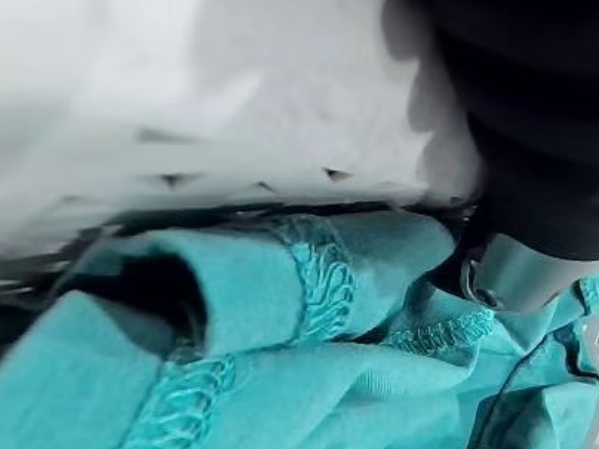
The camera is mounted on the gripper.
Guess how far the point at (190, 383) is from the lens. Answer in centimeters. 6.7 cm
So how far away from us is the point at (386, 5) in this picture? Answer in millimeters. 58 mm
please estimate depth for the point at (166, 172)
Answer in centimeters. 6.0 cm
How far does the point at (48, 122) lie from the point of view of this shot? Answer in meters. 0.051 m
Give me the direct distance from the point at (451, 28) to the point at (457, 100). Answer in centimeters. 1.4 cm
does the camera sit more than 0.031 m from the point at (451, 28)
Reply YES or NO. YES
